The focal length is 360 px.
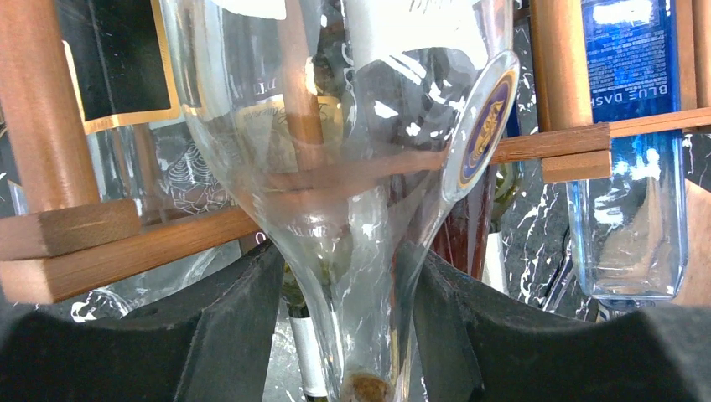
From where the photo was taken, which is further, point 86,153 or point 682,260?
point 682,260

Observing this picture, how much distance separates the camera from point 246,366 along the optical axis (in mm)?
98

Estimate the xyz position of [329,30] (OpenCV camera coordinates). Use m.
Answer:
(-0.004, -0.036, 0.075)

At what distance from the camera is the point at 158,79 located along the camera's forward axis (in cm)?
12.9

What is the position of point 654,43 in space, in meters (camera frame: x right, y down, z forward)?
(0.187, -0.098, 0.219)

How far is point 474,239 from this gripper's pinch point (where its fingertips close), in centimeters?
8.8

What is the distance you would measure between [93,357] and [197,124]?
0.063 m

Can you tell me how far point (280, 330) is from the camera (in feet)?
1.068

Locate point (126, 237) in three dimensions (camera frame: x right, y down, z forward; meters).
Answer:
(-0.050, 0.007, 0.080)

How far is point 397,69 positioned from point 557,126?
75 mm

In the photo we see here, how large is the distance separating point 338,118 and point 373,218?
0.089 feet

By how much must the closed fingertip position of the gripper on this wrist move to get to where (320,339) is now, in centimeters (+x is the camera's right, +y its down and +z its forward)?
(-0.7, 2.6, -3.3)

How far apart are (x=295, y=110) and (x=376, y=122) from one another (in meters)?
0.018

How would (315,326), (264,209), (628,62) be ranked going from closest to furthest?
(264,209) → (315,326) → (628,62)

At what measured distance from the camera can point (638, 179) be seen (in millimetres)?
241

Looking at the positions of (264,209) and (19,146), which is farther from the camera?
(264,209)

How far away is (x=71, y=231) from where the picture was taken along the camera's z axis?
70 millimetres

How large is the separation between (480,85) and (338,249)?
0.176 ft

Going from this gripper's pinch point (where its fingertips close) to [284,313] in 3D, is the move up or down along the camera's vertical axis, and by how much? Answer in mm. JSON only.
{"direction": "down", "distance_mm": 81}

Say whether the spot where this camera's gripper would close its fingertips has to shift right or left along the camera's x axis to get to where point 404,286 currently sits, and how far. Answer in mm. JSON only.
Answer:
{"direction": "right", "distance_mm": 19}

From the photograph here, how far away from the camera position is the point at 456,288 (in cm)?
9.2

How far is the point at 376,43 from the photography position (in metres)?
0.076

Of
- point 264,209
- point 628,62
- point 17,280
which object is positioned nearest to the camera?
point 17,280

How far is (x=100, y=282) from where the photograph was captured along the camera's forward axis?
74 mm

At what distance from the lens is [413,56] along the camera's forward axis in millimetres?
79

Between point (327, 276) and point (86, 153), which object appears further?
point (327, 276)

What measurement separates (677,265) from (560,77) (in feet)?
0.655
